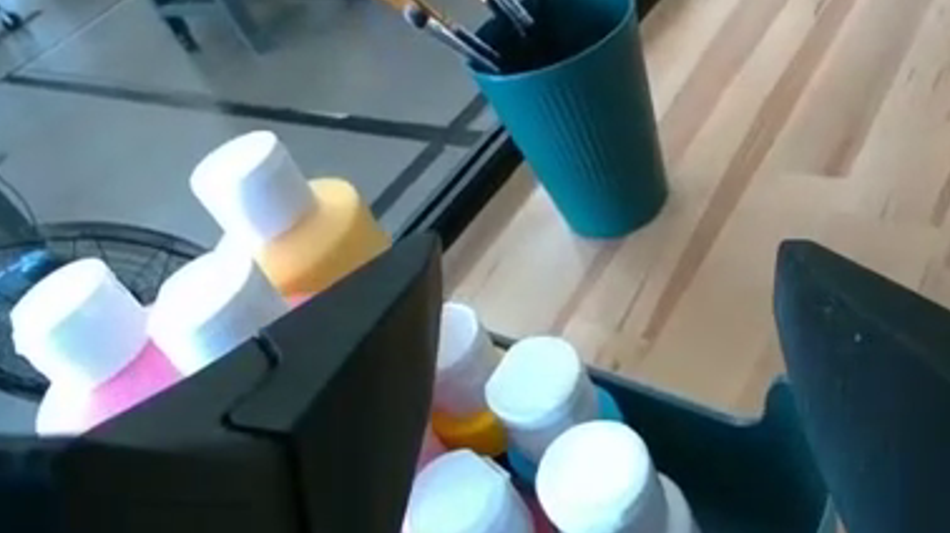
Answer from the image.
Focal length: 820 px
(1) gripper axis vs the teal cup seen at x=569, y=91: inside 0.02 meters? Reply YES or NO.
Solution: NO
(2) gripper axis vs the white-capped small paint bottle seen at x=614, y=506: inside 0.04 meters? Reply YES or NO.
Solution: NO
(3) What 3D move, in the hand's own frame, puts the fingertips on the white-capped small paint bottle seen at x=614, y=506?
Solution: right by 0.006 meters, down by 0.078 meters and forward by 0.042 meters
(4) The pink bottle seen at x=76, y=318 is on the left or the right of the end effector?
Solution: left
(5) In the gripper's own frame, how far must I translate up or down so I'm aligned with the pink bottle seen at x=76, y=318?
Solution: down by 0.050 meters
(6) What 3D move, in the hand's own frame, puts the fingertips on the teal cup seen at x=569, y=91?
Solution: right by 0.002 meters, down by 0.039 meters and forward by 0.232 meters
